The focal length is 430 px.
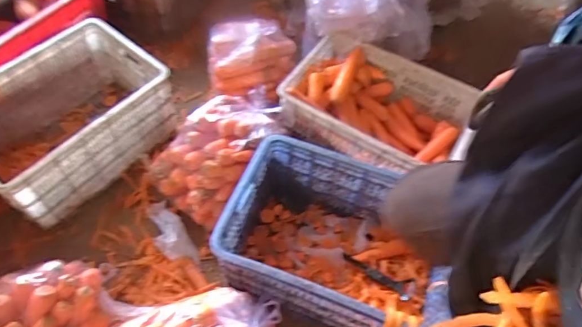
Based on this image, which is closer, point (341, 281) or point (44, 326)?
point (44, 326)

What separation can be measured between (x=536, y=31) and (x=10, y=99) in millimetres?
2266

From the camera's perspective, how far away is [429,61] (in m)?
1.964

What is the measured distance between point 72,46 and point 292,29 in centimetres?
99.1

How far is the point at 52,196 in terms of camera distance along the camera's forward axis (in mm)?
1198

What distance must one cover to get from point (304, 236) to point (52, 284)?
66.2 cm

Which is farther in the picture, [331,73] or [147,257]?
[331,73]

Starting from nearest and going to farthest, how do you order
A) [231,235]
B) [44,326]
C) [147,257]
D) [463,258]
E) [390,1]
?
[463,258], [44,326], [231,235], [147,257], [390,1]

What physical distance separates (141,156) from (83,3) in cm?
71.9

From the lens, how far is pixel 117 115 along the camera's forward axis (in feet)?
3.983

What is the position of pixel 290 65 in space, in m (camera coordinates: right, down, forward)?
(-0.004, -0.354, 1.544)

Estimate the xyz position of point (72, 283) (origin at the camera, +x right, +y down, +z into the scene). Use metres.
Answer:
(-0.502, 0.275, 0.986)

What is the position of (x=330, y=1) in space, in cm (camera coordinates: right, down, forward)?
(13.1, -54.1, 142.8)

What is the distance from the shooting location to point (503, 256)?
520 mm

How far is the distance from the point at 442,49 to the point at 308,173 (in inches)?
42.97

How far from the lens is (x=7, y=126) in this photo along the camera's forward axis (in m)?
1.369

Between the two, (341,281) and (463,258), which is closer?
(463,258)

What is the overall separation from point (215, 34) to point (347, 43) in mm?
465

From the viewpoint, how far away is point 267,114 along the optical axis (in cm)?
134.9

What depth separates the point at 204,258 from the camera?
1.253 m

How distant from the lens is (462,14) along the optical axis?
2.108 metres

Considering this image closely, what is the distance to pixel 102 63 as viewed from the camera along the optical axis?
1592mm

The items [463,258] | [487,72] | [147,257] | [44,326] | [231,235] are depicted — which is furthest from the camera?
[487,72]
